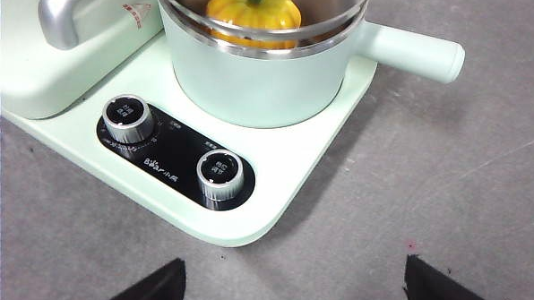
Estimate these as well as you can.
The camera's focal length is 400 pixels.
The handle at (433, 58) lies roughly 9.6 inches from the fingertips.
